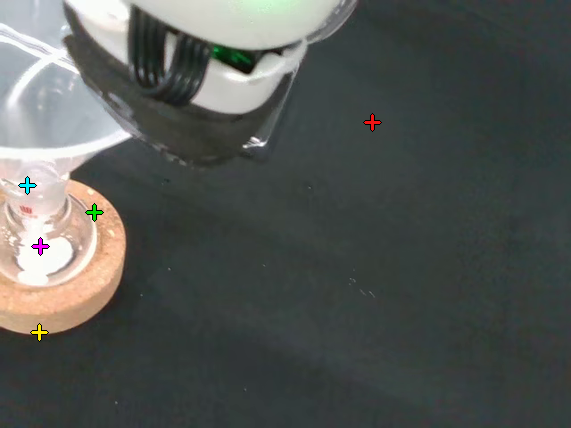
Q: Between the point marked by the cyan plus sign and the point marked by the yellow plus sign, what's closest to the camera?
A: The point marked by the cyan plus sign
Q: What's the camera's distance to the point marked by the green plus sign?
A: 11.6 inches
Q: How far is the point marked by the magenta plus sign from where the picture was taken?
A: 10.3 inches
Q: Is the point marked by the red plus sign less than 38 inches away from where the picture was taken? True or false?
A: True
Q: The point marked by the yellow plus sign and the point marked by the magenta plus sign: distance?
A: 2.0 inches
